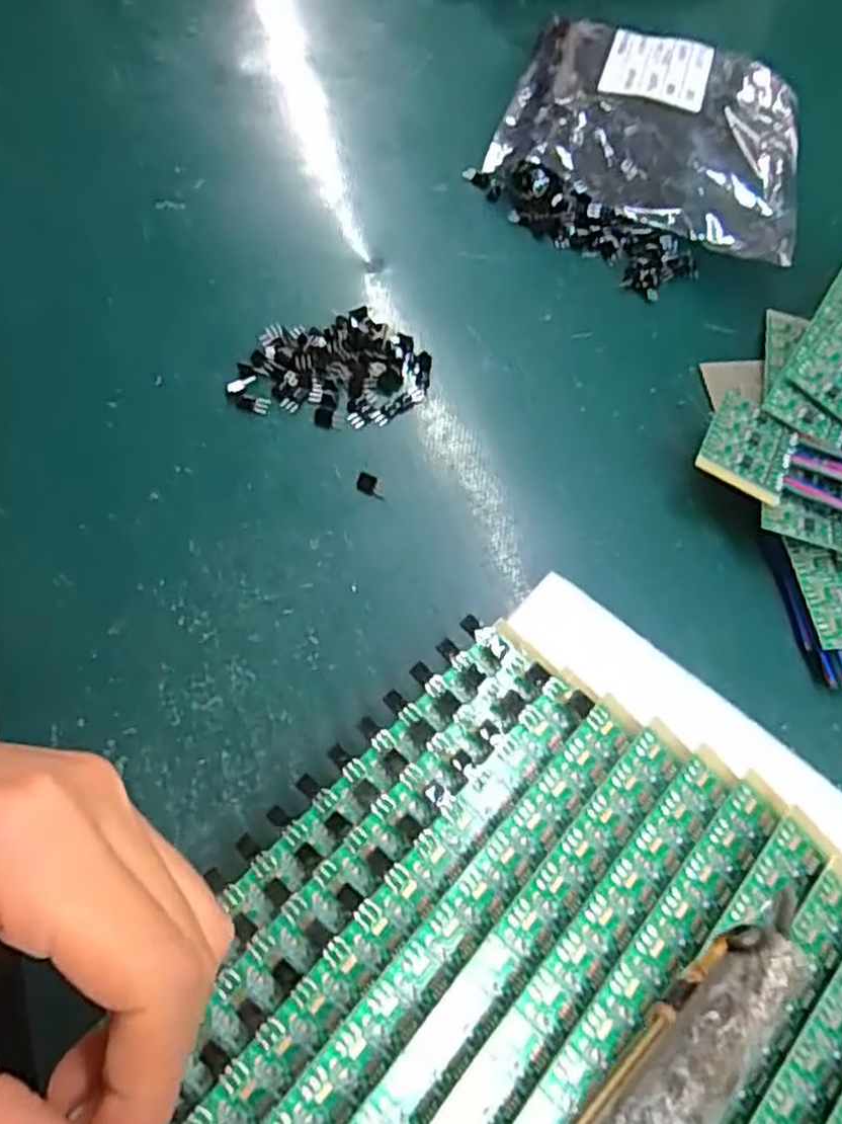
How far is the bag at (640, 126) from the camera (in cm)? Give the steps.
Edges: (491, 137), (796, 242)
Actual size ≈ 15.9 cm
Size in the image = sqrt((796 - 491)^2 + (242 - 137)^2) = 323 px
Focal length ≈ 750 px
Depth = focal length * actual size / size in the image = 750 * 15.9 / 323 = 36.9 cm
